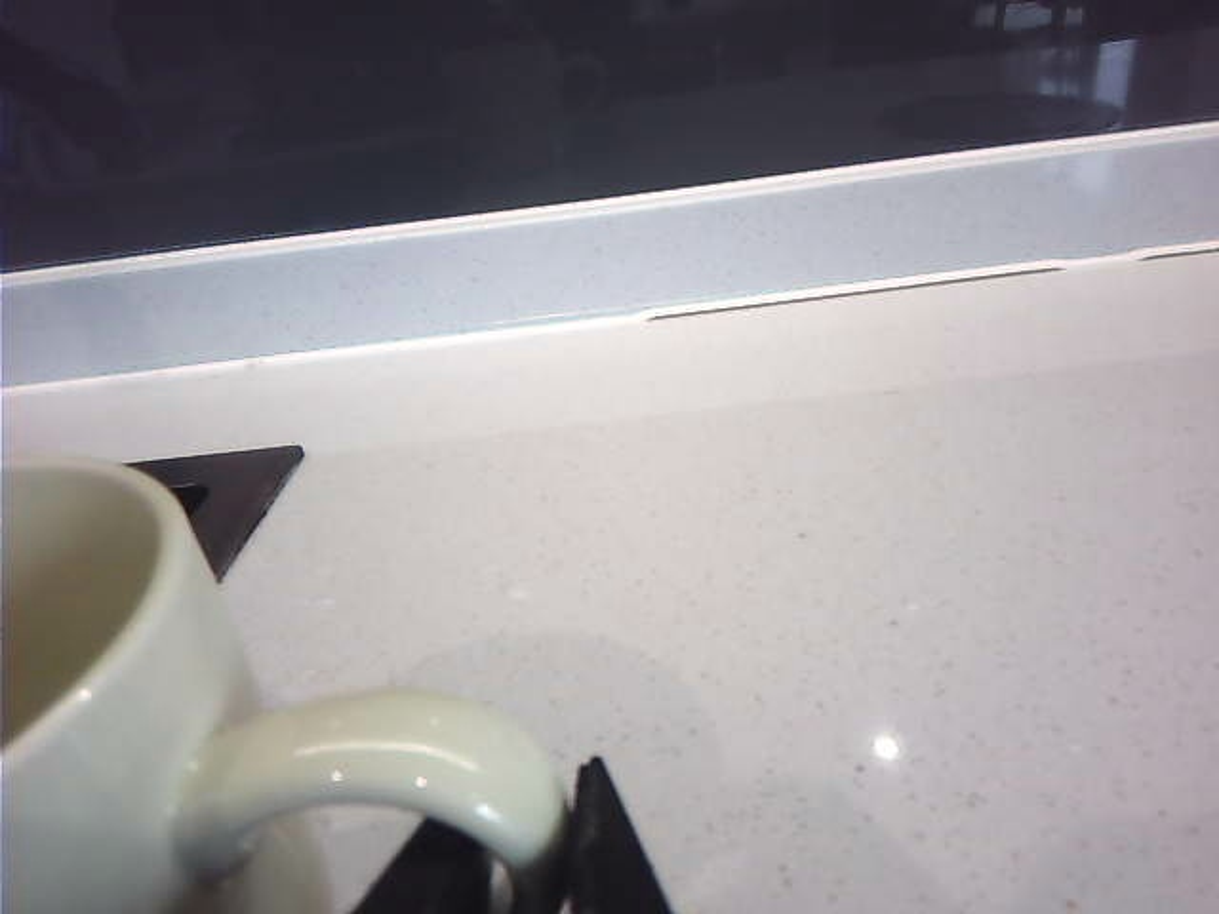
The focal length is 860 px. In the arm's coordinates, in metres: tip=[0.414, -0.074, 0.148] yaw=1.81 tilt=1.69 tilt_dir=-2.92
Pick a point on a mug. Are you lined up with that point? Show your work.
Mug: pixel (155, 794)
Going straight down, the gripper lands at: (539, 791)
Gap right in the image ≈ -0.035 m
Gap up in the image ≈ -0.010 m
Image right, in the arm's axes = (cos(yaw), sin(yaw)) = (cos(1.81), sin(1.81)) = (-0.237, 0.972)
Image up, in the arm's axes = (-sin(yaw), cos(yaw)) = (-0.972, -0.237)
Move = gap right × image right + gap up × image up = -0.035 × (-0.237, 0.972) + (-0.010) × (-0.972, -0.237) = (0.018, -0.032) m
Target = tip + move = (0.414, -0.074) + (0.018, -0.032) = (0.432, -0.106) m
Distance to move = √(0.018² + (-0.032)²) = 0.037 m
Lined up (within 0.02 m)? 0.037 ≥ 0.02, so no
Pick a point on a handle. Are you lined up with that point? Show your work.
Handle: pixel (439, 756)
Going straight down, the gripper lands at: (539, 791)
Gap right in the image ≈ -0.008 m
Gap up in the image ≈ -0.006 m, ignoring height (the point only appears above the landing spot because of the viewpoint)
Image right, in the arm's axes = (cos(yaw), sin(yaw)) = (cos(1.81), sin(1.81)) = (-0.237, 0.972)
Image up, in the arm's axes = (-sin(yaw), cos(yaw)) = (-0.972, -0.237)
Move = gap right × image right + gap up × image up = -0.008 × (-0.237, 0.972) + (-0.006) × (-0.972, -0.237) = (0.008, -0.006) m
Target = tip + move = (0.414, -0.074) + (0.008, -0.006) = (0.422, -0.080) m
Distance to move = √(0.008² + (-0.006)²) = 0.010 m
Lined up (within 0.02 m)? 0.010 < 0.02, so yes
